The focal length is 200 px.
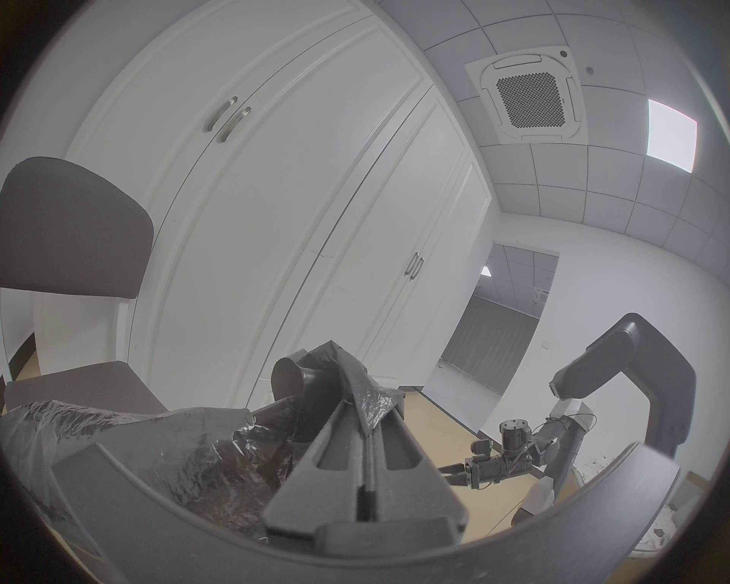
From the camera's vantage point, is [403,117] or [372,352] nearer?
[403,117]

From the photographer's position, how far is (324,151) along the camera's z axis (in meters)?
0.472

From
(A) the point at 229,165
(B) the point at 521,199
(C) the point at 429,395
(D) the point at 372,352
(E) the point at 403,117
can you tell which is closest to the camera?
(A) the point at 229,165

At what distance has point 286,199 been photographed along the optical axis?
0.464m

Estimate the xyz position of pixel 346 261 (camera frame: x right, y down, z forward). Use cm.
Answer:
(-5.7, -10.0, 62.8)

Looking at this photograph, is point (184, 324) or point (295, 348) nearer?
point (184, 324)

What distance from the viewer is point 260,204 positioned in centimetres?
43.1

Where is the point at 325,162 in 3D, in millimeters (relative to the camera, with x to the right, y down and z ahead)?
(-109, -364, 485)

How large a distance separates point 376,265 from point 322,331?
11.81 inches

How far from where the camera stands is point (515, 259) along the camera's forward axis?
3255 millimetres

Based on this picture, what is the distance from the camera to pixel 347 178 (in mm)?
537

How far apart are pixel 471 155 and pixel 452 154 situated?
195 millimetres

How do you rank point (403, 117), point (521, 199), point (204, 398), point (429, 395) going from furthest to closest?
point (429, 395), point (521, 199), point (403, 117), point (204, 398)

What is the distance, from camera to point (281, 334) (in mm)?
573

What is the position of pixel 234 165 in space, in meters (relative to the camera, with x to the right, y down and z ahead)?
(-0.306, -0.301, 0.363)

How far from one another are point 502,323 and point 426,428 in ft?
16.847

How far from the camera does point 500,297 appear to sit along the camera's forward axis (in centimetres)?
512.3

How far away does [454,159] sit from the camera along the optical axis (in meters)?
0.770

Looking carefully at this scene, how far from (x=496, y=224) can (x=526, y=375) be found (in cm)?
206.4

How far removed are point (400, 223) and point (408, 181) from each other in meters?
0.165

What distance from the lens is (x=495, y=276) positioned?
14.221 ft

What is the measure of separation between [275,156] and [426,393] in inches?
123.73

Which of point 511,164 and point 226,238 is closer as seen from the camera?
point 226,238
